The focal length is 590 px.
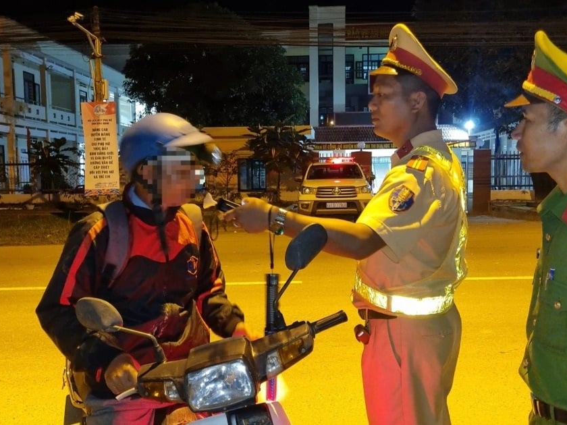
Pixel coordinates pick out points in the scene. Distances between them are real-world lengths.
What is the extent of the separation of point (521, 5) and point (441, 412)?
63.4 feet

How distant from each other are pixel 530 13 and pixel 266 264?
46.1ft

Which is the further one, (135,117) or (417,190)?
(135,117)

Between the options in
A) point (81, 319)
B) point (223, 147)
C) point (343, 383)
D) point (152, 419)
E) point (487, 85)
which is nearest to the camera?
point (81, 319)

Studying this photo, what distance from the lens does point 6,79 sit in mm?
27480

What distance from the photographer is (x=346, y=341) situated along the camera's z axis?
17.4ft

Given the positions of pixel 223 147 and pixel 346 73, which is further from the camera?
pixel 346 73

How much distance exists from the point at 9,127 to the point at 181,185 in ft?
92.8

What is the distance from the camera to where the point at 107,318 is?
155 centimetres

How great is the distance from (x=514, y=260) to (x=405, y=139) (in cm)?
753

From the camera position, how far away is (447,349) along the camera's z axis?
7.54 ft

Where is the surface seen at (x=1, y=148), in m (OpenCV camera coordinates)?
(-13.30, -3.04, 28.11)

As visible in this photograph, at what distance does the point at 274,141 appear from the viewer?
2172cm

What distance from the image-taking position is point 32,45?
27849 millimetres

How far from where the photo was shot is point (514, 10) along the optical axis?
61.8 ft

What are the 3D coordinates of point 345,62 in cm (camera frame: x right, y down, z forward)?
(459, -1104, 4360)

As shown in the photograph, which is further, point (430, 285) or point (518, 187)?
point (518, 187)

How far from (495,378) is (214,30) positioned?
54.0 feet

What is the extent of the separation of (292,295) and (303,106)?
2816 centimetres

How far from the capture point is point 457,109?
77.1ft

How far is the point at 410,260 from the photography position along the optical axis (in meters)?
2.17

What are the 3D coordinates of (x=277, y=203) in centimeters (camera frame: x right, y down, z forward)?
(-21, -33, 2139)

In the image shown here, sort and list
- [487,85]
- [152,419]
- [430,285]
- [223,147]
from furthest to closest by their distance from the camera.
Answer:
[223,147] → [487,85] → [430,285] → [152,419]
